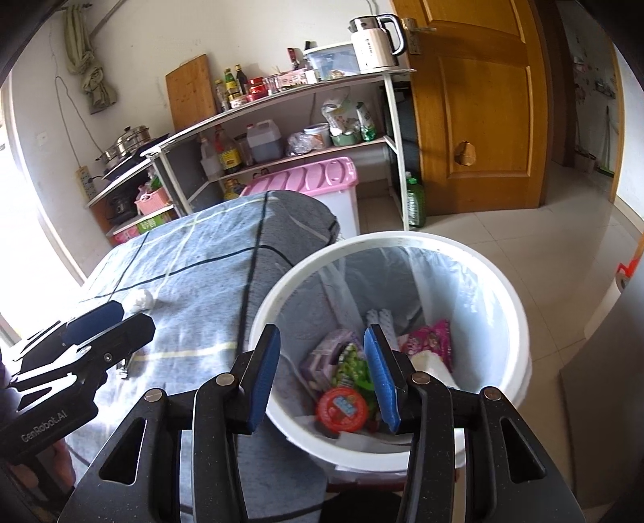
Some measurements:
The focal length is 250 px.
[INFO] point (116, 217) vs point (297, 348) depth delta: 35 in
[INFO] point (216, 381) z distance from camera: 3 in
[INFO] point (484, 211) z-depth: 42 in
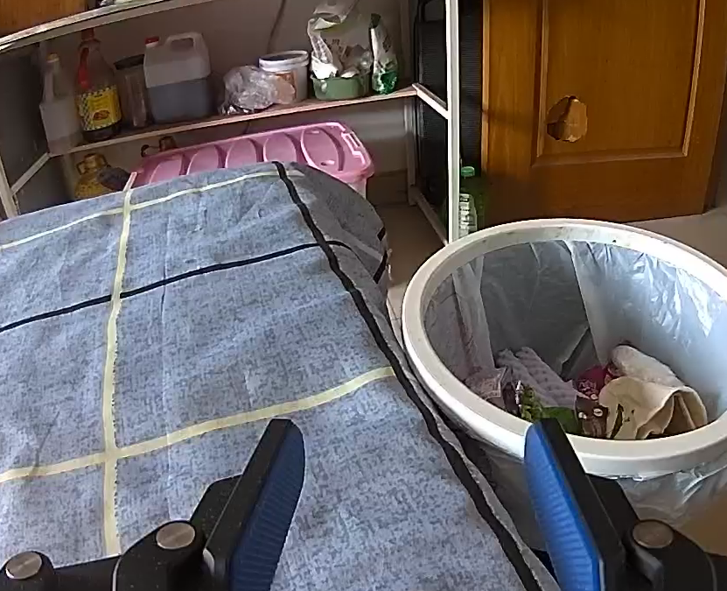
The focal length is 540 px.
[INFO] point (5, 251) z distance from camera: 18 in
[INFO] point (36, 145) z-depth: 45 in
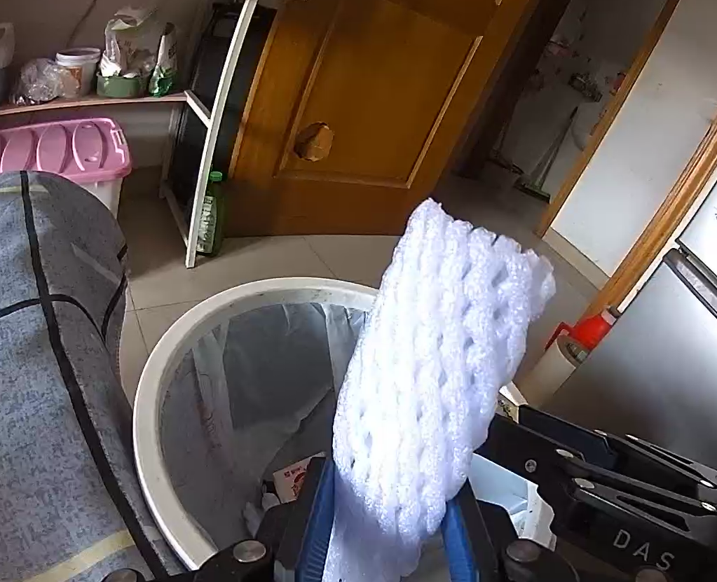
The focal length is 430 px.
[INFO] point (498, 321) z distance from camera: 3 in
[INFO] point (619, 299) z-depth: 41 in
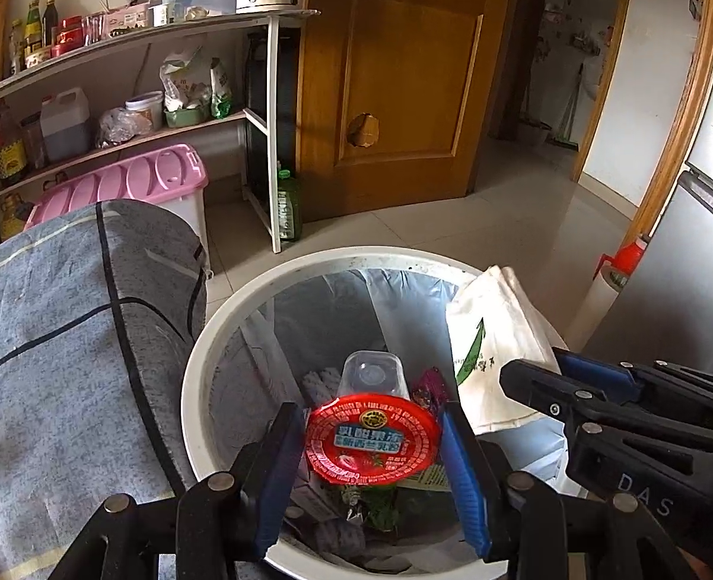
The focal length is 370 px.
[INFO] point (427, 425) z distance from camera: 4 in
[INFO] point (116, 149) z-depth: 34 in
